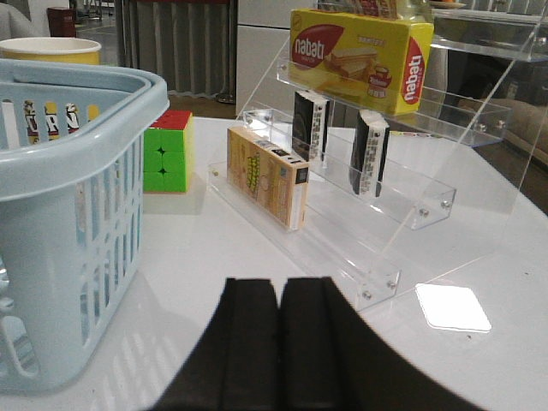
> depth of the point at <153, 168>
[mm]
553 millimeters
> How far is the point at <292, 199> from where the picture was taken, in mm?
472 millimeters
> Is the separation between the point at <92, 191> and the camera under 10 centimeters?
No
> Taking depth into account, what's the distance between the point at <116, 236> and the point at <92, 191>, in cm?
6.6 centimeters
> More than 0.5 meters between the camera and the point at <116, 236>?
No
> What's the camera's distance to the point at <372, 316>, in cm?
38.3 centimeters
